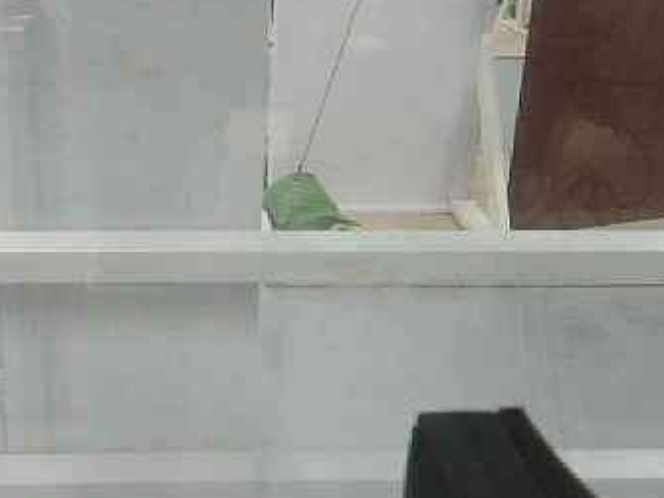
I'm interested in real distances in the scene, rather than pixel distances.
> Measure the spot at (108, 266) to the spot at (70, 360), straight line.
Roughly 3.6 centimeters.
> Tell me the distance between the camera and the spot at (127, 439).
Looks like 31.9 centimeters.
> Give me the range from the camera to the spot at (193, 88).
The depth is 28.7 centimeters.
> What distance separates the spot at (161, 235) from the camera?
It's about 29.8 centimeters away.
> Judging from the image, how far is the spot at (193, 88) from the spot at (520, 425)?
Estimated: 19.1 centimeters.
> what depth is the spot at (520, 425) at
Roughly 12.0 centimeters.
